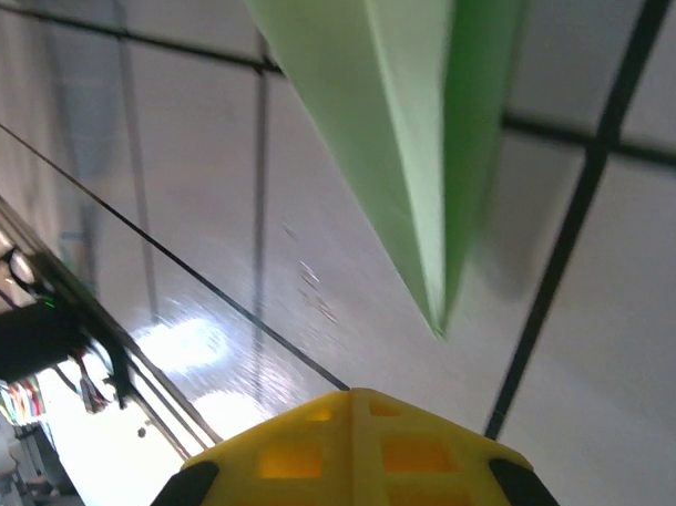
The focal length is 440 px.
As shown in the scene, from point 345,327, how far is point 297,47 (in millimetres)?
88

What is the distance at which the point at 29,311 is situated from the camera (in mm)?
372

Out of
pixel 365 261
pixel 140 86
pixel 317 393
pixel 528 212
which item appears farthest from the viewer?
pixel 140 86

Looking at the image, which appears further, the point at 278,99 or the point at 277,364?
the point at 277,364

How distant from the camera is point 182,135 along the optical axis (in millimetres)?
184

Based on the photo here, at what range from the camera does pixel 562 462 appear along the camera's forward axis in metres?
0.10

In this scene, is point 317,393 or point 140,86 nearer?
point 317,393

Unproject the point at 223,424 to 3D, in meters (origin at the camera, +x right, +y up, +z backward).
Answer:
(-0.064, -0.096, -0.244)

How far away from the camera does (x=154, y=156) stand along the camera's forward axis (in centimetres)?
20.7

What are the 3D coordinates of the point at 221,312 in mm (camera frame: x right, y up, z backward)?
(-55, -28, -206)

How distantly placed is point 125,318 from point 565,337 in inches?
11.64

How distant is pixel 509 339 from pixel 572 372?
1.5 centimetres

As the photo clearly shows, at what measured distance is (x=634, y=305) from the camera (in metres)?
0.09

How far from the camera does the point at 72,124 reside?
0.27 meters

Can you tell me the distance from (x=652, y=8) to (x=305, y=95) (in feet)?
0.27

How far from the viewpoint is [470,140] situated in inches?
3.79

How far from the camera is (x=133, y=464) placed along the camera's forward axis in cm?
42.6

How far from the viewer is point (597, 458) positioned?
0.324ft

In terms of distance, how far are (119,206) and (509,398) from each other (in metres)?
0.23

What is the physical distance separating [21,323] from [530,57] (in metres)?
0.42

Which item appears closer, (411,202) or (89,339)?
(411,202)

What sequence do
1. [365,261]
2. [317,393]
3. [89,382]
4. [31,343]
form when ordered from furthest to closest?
[89,382], [31,343], [317,393], [365,261]

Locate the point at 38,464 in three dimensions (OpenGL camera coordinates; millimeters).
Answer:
(-826, -583, -1197)
